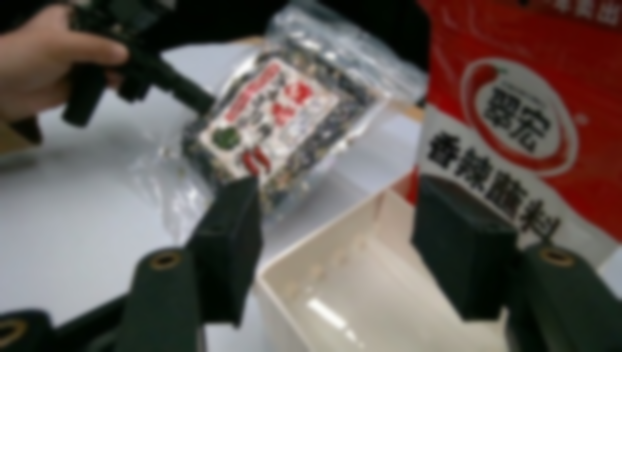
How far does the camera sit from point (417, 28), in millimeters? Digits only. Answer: 1629
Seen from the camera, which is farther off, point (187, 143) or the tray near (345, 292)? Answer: point (187, 143)
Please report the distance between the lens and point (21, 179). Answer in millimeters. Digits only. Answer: 336
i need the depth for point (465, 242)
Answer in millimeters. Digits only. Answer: 74
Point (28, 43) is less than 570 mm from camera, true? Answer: yes
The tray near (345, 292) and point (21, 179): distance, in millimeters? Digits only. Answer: 356
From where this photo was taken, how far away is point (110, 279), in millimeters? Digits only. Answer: 257
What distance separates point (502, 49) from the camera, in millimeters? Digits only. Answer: 176
